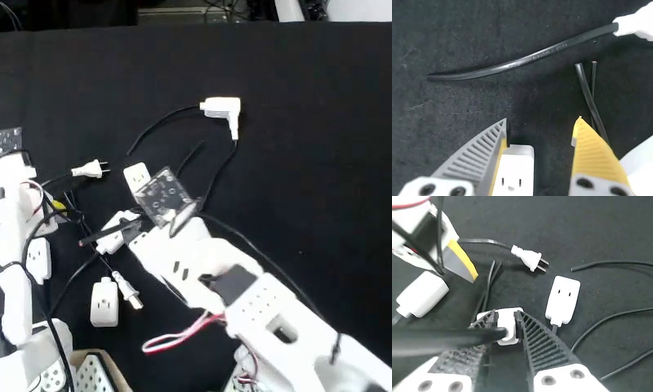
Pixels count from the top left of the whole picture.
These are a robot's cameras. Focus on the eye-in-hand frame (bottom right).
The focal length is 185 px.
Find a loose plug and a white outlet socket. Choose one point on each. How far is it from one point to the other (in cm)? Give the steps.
Loose plug: at (528, 258), depth ≈ 23.5 cm
White outlet socket: at (563, 298), depth ≈ 20.1 cm
Offset in the image plane ≈ 6.2 cm
Depth offset = 23.5 − 20.1 = 3.4 cm
Distance = √(offset in the image plane² + depth offset²) = √(6.2² + 3.4²) = 7.1 cm
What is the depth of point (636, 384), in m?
0.176
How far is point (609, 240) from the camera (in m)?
0.268
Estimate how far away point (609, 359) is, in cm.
18.8
